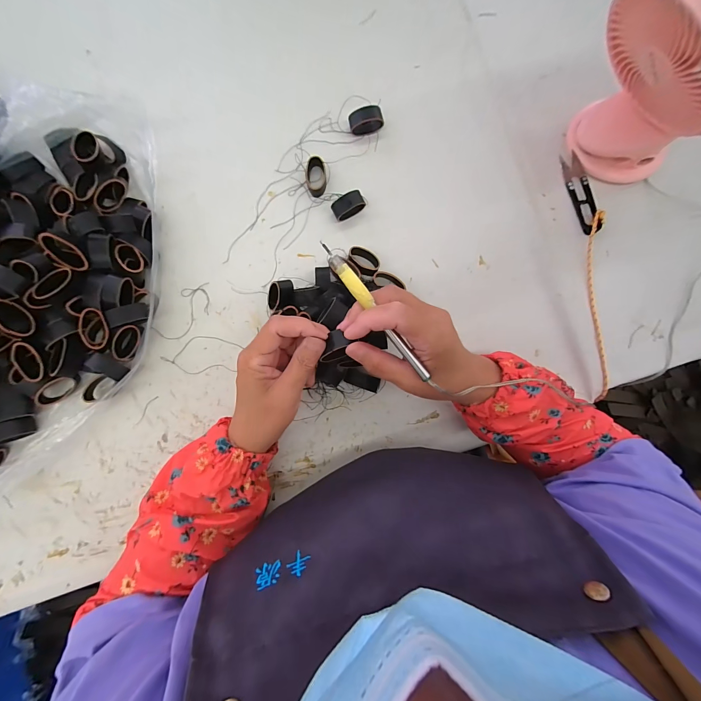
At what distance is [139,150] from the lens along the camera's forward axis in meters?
0.350

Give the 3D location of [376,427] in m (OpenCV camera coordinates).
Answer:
(0.031, 0.090, 0.357)

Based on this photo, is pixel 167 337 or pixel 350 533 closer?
pixel 350 533

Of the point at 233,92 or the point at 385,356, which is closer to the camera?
the point at 385,356

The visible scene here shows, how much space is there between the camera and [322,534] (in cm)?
23.3

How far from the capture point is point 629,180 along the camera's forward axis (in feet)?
1.192

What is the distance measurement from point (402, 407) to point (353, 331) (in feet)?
0.528

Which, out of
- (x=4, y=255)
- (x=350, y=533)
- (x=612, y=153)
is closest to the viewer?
(x=350, y=533)

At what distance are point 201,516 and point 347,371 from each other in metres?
0.193

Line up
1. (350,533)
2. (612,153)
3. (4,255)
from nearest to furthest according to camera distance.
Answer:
(350,533) < (4,255) < (612,153)

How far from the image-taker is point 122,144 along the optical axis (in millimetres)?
351

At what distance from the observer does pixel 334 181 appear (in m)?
0.367

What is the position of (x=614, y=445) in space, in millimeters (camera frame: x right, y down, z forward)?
(253, 92, 293)

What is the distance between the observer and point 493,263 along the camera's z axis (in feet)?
1.212

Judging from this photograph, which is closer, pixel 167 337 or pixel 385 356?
pixel 385 356

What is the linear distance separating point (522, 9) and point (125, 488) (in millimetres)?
728

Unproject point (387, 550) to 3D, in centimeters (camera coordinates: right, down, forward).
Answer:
(2.6, 14.0, 21.3)

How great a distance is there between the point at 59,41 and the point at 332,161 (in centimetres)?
34.5

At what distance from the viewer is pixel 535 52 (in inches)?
14.68

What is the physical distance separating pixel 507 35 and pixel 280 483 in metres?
0.597

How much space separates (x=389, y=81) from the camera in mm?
367

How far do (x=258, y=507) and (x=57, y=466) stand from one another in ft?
0.786

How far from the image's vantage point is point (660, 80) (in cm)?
26.8
